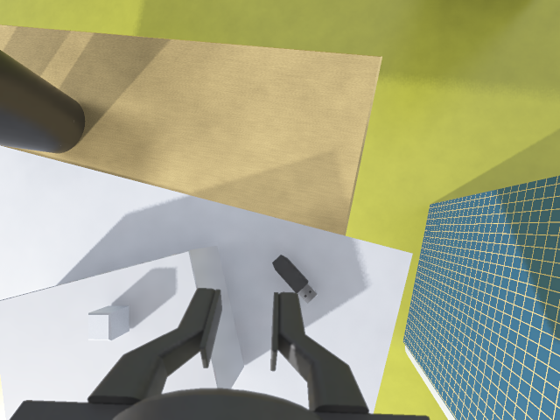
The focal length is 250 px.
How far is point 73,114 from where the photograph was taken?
25.6 cm

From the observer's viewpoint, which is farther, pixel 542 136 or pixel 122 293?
pixel 542 136

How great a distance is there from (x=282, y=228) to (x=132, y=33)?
1541 millimetres

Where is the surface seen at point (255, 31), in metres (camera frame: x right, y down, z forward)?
(-0.107, -0.798, 1.137)

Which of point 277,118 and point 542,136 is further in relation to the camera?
point 542,136

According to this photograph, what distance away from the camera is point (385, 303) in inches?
8.12

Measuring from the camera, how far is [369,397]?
204 millimetres

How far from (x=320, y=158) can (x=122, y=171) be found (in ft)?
0.658

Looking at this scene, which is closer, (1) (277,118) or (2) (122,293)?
(2) (122,293)

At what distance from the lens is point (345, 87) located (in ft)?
0.739

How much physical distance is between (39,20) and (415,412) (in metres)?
2.536

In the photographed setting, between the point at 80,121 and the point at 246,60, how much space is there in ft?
0.603

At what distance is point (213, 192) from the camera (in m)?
0.241

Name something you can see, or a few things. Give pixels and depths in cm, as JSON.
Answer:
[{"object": "USB stick", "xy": [294, 278], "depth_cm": 21.2}, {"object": "cup", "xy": [36, 111], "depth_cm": 22.1}, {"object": "block", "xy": [108, 323], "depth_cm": 17.4}, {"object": "box", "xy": [77, 364], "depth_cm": 19.7}]

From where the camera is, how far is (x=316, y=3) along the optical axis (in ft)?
3.593

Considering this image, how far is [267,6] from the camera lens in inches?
44.70

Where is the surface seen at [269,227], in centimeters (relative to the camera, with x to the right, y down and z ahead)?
(-0.9, 1.6, 22.8)

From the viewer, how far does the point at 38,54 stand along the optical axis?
11.45 inches
